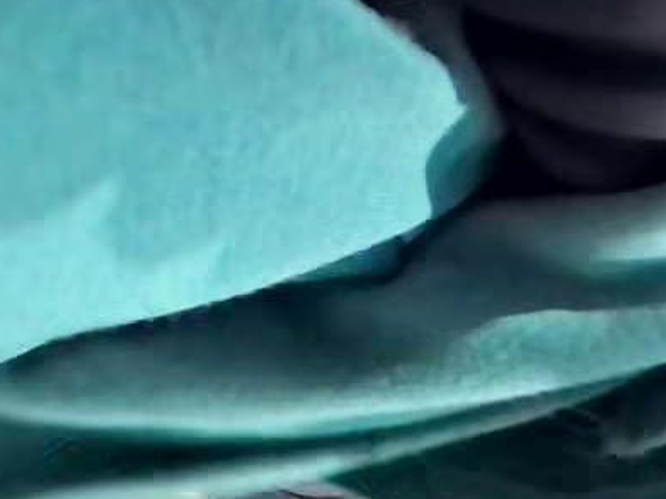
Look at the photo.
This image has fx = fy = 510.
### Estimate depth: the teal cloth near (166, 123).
approximately 0.062m

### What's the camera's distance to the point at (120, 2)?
approximately 0.055m

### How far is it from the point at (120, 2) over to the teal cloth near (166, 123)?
approximately 0.013m

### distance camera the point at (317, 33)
approximately 0.065m

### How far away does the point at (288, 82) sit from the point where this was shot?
approximately 0.067m

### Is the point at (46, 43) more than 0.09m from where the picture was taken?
no

